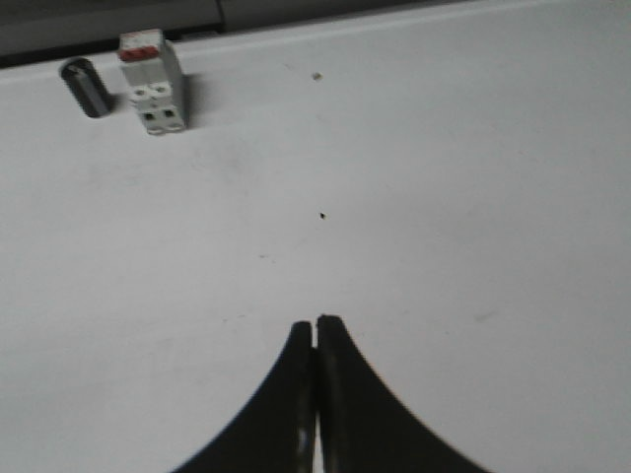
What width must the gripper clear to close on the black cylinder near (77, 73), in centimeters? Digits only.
2.8
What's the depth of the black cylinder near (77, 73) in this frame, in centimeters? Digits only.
43.5
